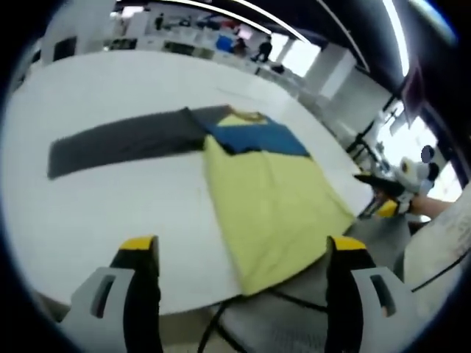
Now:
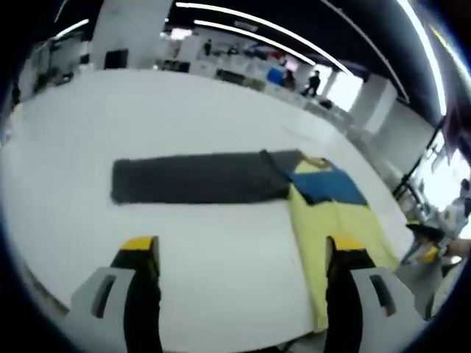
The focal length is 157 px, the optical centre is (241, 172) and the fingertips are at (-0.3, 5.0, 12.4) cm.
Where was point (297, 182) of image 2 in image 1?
[217, 134]
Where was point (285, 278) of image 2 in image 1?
[201, 232]
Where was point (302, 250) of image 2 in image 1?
[215, 198]
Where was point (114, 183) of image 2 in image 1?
[51, 161]
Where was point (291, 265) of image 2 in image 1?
[205, 214]
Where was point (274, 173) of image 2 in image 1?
[191, 126]
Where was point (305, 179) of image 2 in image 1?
[228, 131]
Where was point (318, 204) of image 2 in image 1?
[241, 154]
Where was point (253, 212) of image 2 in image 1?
[167, 163]
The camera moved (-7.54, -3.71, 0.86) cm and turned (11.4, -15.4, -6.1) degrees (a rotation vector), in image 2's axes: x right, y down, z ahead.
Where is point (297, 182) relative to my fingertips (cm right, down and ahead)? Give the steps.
Match in image 1: (217, 134)
Lens distortion: too large to triangulate
Depth by eye ≈ 31.9 cm
Right of the camera ≈ 12.0 cm
Down from the camera ≈ 2.3 cm
From the fingertips = (right, down, depth) - fingertips = (12.0, 2.3, 31.9) - (-0.3, 5.0, 12.4) = (12.3, -2.7, 19.5) cm
Between the fingers? no
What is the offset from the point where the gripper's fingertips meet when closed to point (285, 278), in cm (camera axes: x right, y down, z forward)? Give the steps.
Match in image 1: (201, 232)
Lens distortion: too large to triangulate
Depth by eye ≈ 16.5 cm
Right of the camera ≈ 5.7 cm
Down from the camera ≈ 13.9 cm
From the fingertips = (right, down, depth) - fingertips = (5.7, 13.9, 16.5) - (-0.3, 5.0, 12.4) = (6.0, 8.9, 4.1) cm
Between the fingers? no
